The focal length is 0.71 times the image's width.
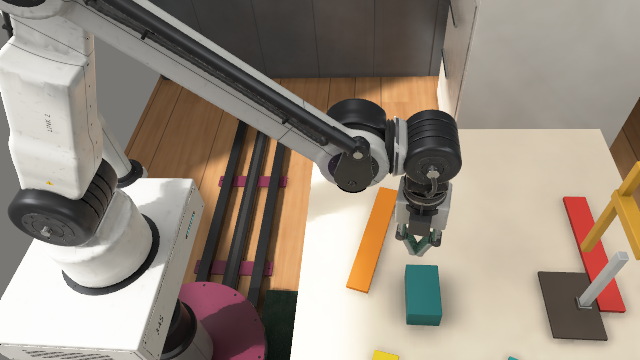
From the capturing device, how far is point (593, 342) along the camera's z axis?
2.652 feet

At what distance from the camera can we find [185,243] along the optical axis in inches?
38.50

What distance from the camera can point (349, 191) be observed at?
0.593 m

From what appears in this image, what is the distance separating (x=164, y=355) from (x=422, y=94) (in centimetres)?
179.4

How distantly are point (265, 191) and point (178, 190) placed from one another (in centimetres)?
108.2

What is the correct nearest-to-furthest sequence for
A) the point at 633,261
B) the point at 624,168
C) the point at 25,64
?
the point at 25,64 → the point at 633,261 → the point at 624,168

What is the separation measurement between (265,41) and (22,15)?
204.2 cm

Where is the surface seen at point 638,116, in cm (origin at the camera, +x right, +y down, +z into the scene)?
(151.9, -30.3, 219.3)

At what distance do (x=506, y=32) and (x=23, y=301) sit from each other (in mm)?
1532

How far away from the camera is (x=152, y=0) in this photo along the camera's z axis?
2.284 metres

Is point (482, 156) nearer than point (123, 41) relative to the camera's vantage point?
No

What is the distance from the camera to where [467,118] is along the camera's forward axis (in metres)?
1.835

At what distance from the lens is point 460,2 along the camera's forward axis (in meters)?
1.757

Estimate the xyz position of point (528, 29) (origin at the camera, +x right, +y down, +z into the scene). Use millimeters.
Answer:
(688, -496, 1516)

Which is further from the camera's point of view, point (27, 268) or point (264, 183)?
point (264, 183)

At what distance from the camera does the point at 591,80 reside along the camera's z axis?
1650 millimetres

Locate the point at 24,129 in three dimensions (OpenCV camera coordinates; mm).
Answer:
(-386, -66, 601)

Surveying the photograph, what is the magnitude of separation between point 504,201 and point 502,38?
0.778 m

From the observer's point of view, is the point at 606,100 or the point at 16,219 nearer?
the point at 16,219

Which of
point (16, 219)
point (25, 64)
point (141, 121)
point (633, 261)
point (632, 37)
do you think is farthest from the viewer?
point (141, 121)

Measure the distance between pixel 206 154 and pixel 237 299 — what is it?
98.5 cm

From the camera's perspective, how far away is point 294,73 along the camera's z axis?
2.562 m

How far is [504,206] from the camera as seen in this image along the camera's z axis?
39.58 inches
